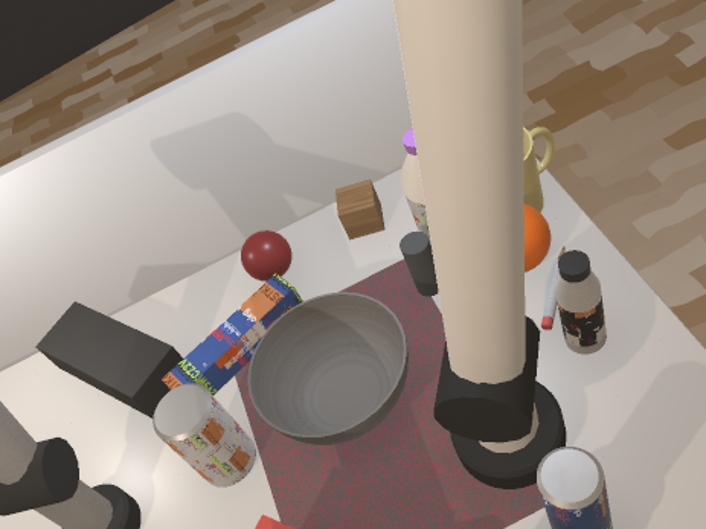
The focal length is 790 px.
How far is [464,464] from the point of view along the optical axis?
782 millimetres

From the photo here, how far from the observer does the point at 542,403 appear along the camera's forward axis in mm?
781

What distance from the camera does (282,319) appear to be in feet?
2.95

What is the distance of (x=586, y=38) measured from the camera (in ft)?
6.95

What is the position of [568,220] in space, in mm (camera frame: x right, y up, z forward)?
(263, 54, 956)

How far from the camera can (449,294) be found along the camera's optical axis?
57.4cm

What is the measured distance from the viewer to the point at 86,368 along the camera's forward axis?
0.97m

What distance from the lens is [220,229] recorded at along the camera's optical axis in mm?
1220

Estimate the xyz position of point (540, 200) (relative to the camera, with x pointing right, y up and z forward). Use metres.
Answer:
(0.231, 0.079, 0.966)

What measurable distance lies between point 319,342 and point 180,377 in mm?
170

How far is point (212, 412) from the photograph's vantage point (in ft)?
2.62

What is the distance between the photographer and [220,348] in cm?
94.2

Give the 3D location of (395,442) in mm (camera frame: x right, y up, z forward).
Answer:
(46, -191, 843)
